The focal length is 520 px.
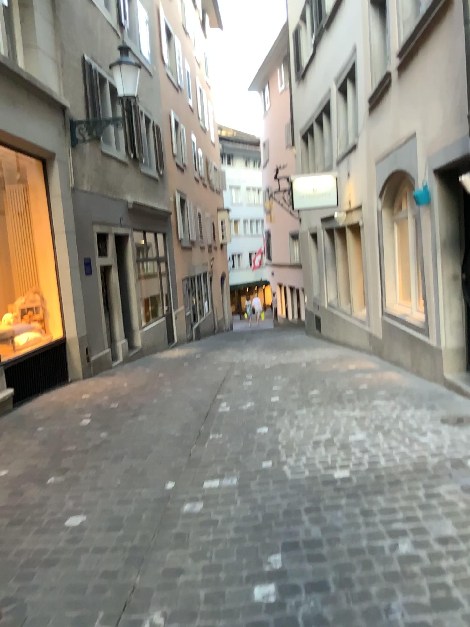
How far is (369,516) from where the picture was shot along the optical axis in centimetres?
274

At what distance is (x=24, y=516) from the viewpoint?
10.1 feet

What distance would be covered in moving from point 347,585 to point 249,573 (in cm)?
44

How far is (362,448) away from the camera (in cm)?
378

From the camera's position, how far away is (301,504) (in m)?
2.97

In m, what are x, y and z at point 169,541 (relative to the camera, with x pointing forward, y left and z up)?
(2.70, 0.34, -1.23)

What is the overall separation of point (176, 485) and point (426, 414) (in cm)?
228

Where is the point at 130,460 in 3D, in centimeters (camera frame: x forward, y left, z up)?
(402, 81, -120)

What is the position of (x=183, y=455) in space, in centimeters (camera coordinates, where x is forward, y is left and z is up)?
(407, 40, -117)

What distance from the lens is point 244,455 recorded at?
3934 mm

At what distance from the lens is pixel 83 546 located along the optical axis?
2.69 m

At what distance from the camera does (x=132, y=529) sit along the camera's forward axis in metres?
2.86

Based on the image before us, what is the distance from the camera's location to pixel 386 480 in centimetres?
318

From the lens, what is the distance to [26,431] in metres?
4.99

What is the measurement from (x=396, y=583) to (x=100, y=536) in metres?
1.54
